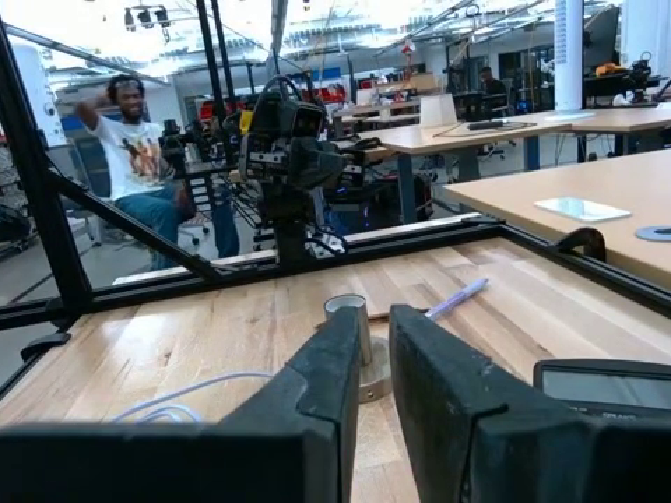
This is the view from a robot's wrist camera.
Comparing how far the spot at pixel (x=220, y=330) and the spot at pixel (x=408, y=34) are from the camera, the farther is the spot at pixel (x=408, y=34).
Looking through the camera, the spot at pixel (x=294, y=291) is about 27.3 inches away.
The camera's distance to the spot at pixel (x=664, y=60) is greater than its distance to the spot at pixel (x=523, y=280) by 108.1 inches.
